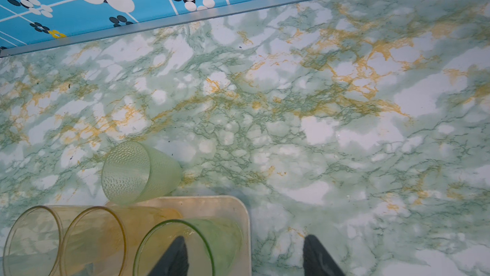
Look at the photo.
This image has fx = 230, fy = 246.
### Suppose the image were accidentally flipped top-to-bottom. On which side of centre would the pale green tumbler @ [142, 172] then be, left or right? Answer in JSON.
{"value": "left"}

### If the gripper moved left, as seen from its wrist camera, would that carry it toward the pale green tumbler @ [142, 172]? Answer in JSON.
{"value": "yes"}

